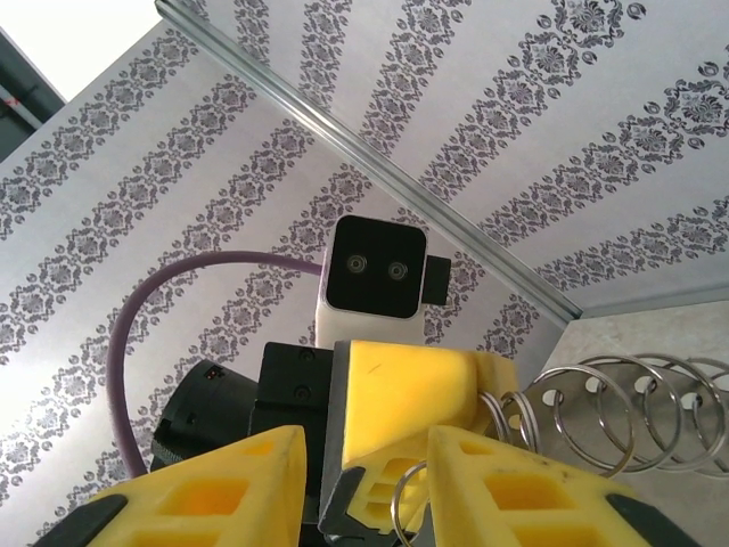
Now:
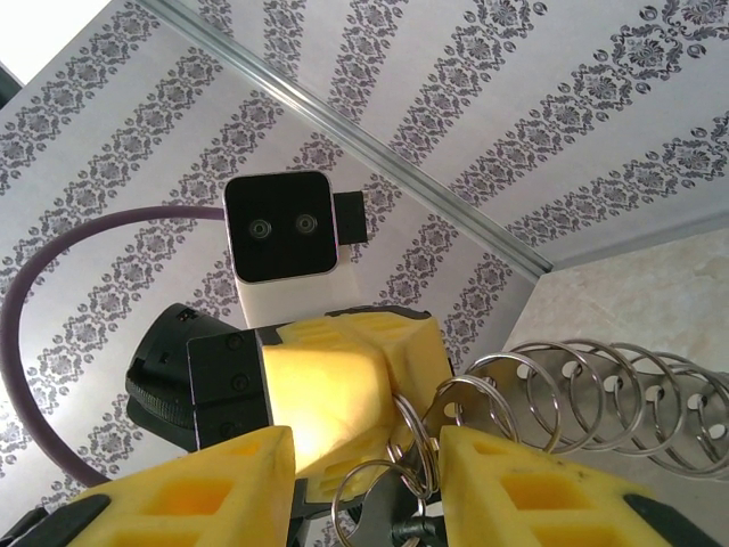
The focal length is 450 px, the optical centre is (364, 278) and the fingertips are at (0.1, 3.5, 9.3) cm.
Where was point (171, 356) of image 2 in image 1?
[199, 417]
